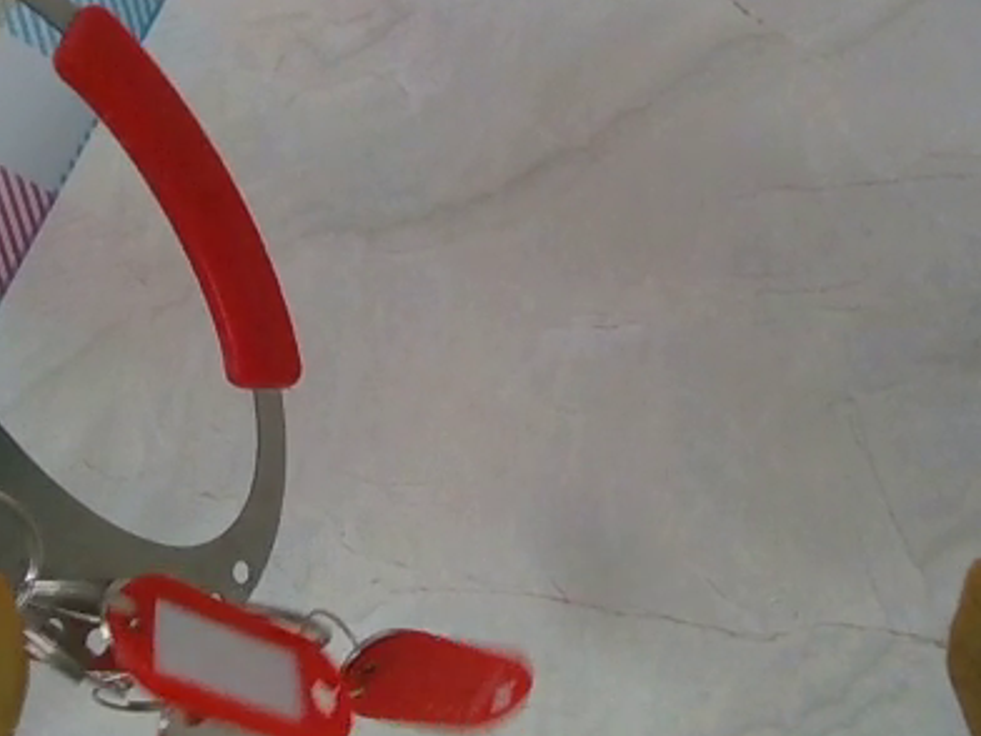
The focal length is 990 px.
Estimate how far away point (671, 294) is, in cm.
28.8
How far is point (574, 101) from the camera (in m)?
0.36
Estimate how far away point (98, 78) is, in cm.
18.2
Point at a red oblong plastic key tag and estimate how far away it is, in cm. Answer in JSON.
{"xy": [221, 662], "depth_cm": 15.2}
